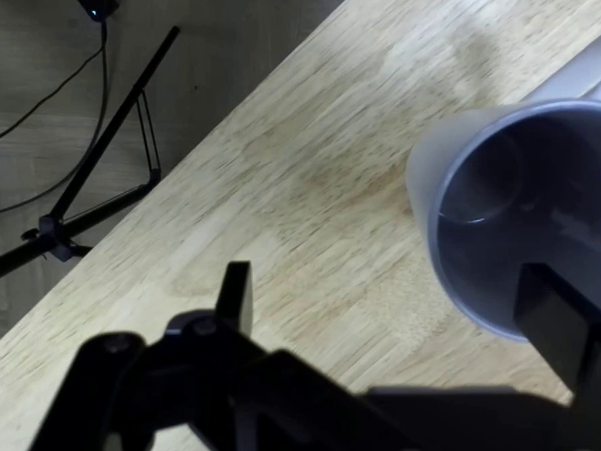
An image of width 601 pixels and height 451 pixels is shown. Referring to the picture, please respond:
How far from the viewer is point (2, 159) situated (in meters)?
1.052

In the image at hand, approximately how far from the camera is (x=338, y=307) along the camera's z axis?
0.319 m

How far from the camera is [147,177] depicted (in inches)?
40.38

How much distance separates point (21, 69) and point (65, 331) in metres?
0.865

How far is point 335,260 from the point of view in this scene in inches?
12.23

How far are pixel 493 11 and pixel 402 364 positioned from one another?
0.217 meters

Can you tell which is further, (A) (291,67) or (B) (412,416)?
(A) (291,67)

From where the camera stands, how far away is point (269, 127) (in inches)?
11.53

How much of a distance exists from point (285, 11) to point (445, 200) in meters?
0.751

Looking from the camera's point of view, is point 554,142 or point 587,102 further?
point 554,142

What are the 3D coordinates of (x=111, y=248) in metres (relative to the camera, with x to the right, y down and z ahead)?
(-0.124, 0.015, 0.322)

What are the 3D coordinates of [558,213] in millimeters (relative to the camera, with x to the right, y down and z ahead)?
(125, -6, 242)

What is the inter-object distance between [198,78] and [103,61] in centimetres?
19.5

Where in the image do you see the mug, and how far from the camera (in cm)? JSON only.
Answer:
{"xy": [561, 205], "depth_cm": 24.1}

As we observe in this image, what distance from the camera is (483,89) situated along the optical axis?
0.909 feet

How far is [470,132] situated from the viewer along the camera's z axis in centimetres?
17.2

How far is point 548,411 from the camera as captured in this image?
0.092m
